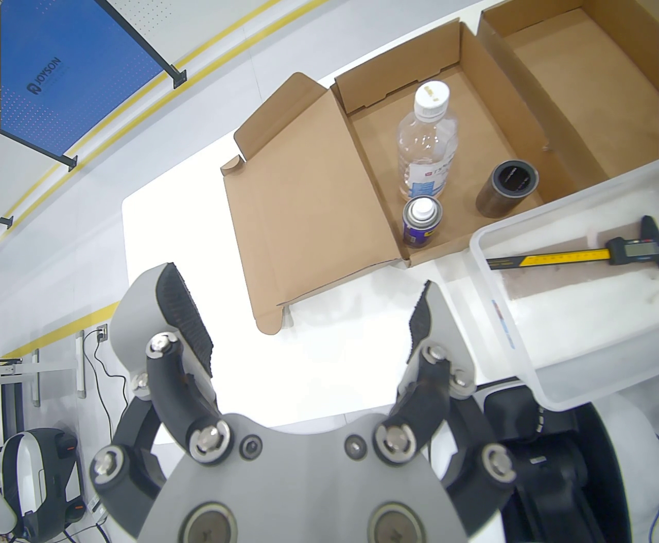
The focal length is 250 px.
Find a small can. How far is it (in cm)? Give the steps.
Location: (422, 214)
Edges: (402, 221), (439, 221)
Span in pixels = 439 - 402 = 37 px
Real span ~ 4.1 cm
Distance from the camera = focal length * real span / span in pixels = 250 * 4.1 / 37 = 27.7 cm
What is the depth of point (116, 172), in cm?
196.6
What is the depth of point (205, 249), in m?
0.510
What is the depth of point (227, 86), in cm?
171.4
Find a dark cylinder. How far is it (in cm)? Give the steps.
Location: (513, 180)
Edges: (491, 173), (518, 203)
Span in pixels = sqrt((518 - 491)**2 + (203 - 173)**2) = 40 px
Real span ~ 4.8 cm
Distance from the camera = focal length * real span / span in pixels = 250 * 4.8 / 40 = 30.0 cm
